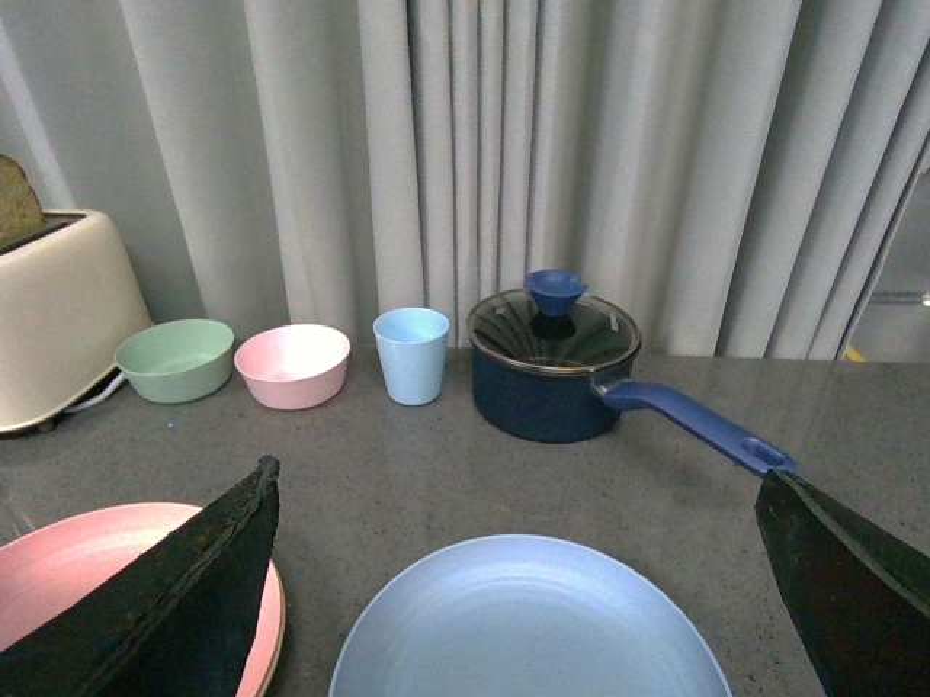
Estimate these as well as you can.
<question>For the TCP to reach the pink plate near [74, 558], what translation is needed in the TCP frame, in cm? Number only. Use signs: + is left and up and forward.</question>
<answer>(+28.7, -26.0, +20.4)</answer>
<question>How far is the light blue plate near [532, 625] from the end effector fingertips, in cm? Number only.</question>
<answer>31.8</answer>
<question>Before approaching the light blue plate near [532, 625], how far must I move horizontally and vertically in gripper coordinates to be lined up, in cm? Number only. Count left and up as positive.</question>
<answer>(-3.5, -27.1)</answer>
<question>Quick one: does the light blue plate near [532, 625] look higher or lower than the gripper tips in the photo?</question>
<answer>lower</answer>
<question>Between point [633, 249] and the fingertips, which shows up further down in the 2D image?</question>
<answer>the fingertips</answer>
